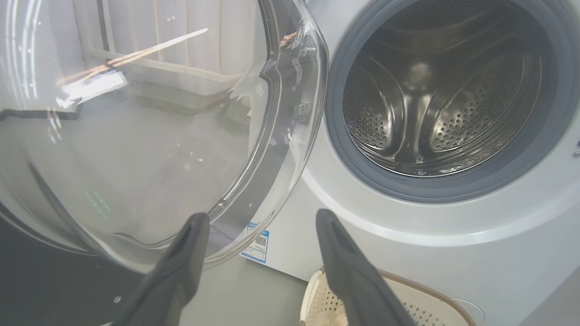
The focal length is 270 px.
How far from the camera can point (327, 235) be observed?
0.091 meters

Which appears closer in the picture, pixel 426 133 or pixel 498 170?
pixel 498 170

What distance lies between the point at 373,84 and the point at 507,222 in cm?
44.3

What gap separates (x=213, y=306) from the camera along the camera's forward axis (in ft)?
1.805

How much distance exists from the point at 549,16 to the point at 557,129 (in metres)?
0.146

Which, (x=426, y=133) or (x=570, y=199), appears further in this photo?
(x=426, y=133)

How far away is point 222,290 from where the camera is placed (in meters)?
0.592

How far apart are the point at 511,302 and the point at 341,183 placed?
373 mm

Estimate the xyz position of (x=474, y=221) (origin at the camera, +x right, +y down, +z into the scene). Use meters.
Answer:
(0.311, 0.100, 0.467)

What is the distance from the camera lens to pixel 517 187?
1.416 feet

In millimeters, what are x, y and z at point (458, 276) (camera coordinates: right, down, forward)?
(308, 209, 495)

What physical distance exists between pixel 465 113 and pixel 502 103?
0.080 meters

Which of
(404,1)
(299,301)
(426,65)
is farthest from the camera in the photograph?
(426,65)

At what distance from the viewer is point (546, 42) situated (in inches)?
14.30

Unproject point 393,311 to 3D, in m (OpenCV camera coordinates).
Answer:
(0.025, 0.036, 0.063)

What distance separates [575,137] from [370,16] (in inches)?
12.84

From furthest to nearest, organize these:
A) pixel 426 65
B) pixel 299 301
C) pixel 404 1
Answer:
pixel 426 65
pixel 299 301
pixel 404 1

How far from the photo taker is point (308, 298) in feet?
1.432

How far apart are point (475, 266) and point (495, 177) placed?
16.6 centimetres

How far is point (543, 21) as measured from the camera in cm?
35.3

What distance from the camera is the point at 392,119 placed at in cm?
77.1

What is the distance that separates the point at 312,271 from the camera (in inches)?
23.66

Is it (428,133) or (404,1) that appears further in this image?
(428,133)
